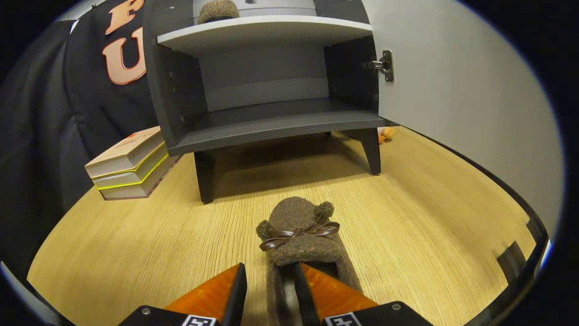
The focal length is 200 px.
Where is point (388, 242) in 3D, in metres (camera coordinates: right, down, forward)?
(0.125, 0.106, 0.208)

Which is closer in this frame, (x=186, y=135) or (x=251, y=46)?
(x=186, y=135)

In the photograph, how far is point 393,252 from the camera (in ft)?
0.633

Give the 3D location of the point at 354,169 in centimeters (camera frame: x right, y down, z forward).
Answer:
(12.5, 1.1, 37.5)

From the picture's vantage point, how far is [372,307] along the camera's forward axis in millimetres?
64

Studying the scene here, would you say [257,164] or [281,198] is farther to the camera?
[257,164]

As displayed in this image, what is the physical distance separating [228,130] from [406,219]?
292 mm

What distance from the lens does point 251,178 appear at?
36.5 centimetres

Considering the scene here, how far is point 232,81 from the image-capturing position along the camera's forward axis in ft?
1.415

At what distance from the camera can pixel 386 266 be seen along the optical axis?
0.177 meters

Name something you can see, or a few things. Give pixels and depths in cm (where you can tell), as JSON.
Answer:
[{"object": "shoe cabinet", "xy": [268, 120], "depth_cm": 30.5}, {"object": "brown fuzzy slipper", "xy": [302, 232]}]

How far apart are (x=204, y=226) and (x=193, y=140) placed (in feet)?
0.453

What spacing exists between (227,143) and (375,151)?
0.806ft

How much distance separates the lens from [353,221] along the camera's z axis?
0.249 m

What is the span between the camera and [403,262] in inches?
6.97

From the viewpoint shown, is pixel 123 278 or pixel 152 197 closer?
pixel 123 278

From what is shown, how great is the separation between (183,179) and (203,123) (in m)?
0.145

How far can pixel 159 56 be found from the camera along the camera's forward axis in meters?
0.197
